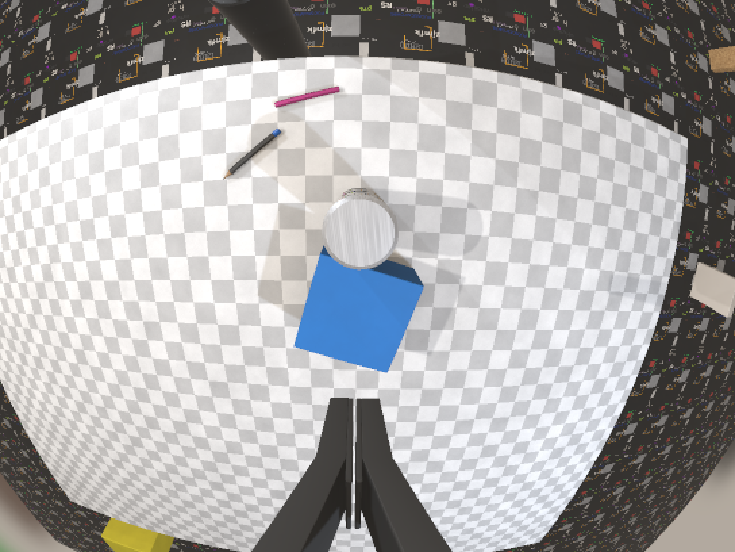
The picture puts the pencil at pixel (253, 152) at a depth of 0.368 meters.
The distance from the camera to the box at pixel (358, 311) is 0.364 meters.
From the viewpoint of this photo, the can at pixel (360, 229) is 0.285 meters away.
The spot at (320, 221) is at a depth of 0.403 meters.
The spot at (512, 104) is at a depth of 0.364 meters.
Of the spot at (455, 302) and the spot at (393, 294), the one in front from the camera's view is the spot at (393, 294).
The actual distance between the can at pixel (360, 229) and the box at pixel (358, 311) is close to 0.111 meters.
